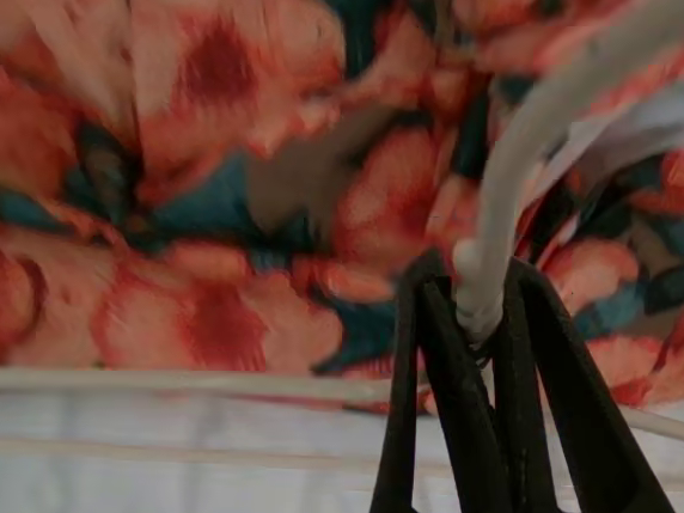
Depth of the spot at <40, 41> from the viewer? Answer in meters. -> 0.37 m
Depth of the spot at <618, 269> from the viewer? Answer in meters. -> 0.36 m
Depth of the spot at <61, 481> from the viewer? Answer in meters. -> 0.39 m
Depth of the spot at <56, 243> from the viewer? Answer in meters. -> 0.36 m
